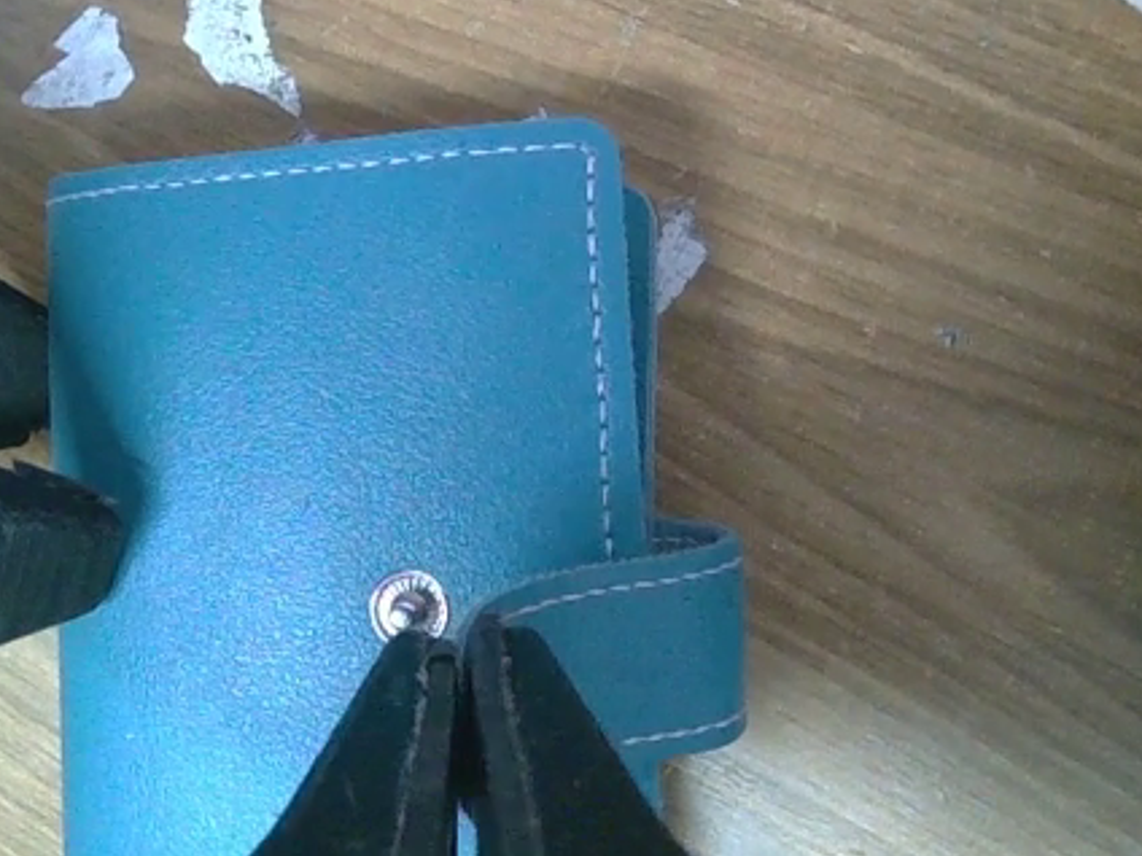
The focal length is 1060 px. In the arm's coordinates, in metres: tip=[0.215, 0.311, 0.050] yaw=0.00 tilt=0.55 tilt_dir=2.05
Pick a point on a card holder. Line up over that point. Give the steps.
Card holder: pixel (354, 364)
Where the gripper would land: (467, 689)
Error right in the image ≈ -0.018 m
Error up in the image ≈ 0.029 m
Image right, in the arm's axes = (cos(yaw), sin(yaw)) = (cos(0.00), sin(0.00)) = (1.000, 0.000)
Image up, in the arm's axes = (-sin(yaw), cos(yaw)) = (0.000, 1.000)
Move = error right * image right + error up * image up = -0.018 * (1.000, 0.000) + 0.029 * (0.000, 1.000) = (-0.018, 0.029) m
New position = tip + move = (0.215, 0.311) + (-0.018, 0.029) = (0.197, 0.340) m
Distance to move = sqrt((-0.018)^2 + 0.029^2) = 0.034 m
Lined up to begin with (within 0.02 m)? 0.034 >= 0.02, so no
